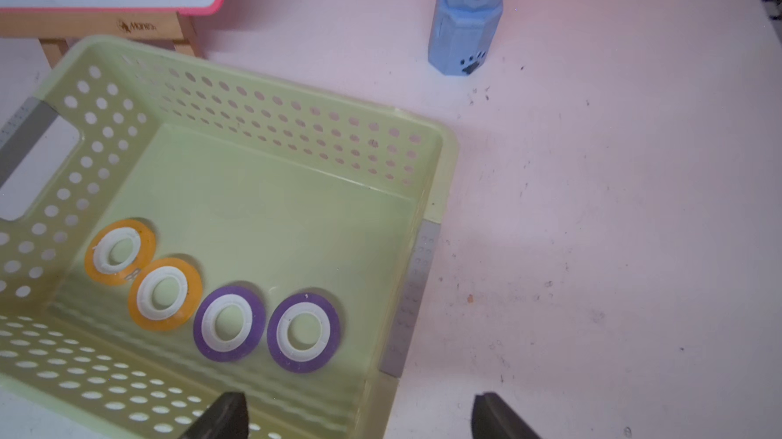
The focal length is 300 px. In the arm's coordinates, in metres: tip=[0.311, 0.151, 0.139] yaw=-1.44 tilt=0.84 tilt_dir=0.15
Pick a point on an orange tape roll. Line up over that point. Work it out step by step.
Orange tape roll: at (151, 318)
Going straight down, the gripper lands at: (370, 396)
Offset right in the picture ≈ -0.171 m
Offset up in the picture ≈ 0.044 m
Picture right, in the arm's axes = (cos(yaw), sin(yaw)) = (cos(-1.44), sin(-1.44)) = (0.130, -0.991)
Picture up, in the arm's axes = (-sin(yaw), cos(yaw)) = (0.991, 0.130)
Move = offset right × picture right + offset up × picture up = -0.171 × (0.130, -0.991) + 0.044 × (0.991, 0.130) = (0.021, 0.175) m
Goal = tip + move = (0.311, 0.151) + (0.021, 0.175) = (0.332, 0.326) m
Distance to move = √(0.021² + 0.175²) = 0.176 m
Already lined up (within 0.02 m)? 0.176 ≥ 0.02, so no
